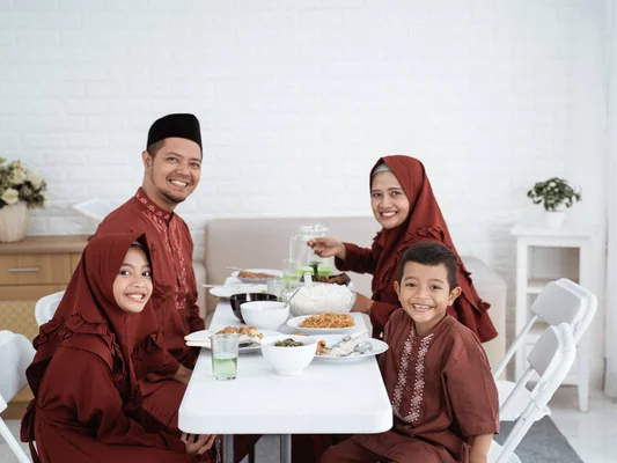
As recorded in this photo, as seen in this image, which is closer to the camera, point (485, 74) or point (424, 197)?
point (424, 197)

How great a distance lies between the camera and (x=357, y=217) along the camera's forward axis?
4594 millimetres

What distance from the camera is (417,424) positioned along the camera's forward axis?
2330mm

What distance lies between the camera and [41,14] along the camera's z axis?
4.49 metres

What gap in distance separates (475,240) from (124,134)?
1960 millimetres

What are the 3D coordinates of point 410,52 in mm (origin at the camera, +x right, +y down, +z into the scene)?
(538, -945, 4570)

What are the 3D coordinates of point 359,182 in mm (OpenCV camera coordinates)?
(273, -263, 4633)

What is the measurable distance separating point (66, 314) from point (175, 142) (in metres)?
1.06

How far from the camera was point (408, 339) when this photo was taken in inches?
95.6

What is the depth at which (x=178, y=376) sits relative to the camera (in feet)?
8.88

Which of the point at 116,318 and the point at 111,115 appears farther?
the point at 111,115

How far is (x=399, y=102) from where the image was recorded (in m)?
4.60

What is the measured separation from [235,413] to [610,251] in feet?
10.0

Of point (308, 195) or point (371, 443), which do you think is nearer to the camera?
point (371, 443)

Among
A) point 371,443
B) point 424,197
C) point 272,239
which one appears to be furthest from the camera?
point 272,239

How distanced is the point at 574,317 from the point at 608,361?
1.94 metres

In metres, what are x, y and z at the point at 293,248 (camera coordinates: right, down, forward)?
(-0.07, 0.08, 4.15)

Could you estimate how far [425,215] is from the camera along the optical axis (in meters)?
3.03

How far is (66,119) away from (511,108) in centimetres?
235

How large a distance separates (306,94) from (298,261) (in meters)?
1.62

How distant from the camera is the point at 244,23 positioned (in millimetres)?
4539

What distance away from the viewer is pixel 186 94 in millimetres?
4563

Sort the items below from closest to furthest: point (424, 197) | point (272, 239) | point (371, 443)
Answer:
point (371, 443) < point (424, 197) < point (272, 239)
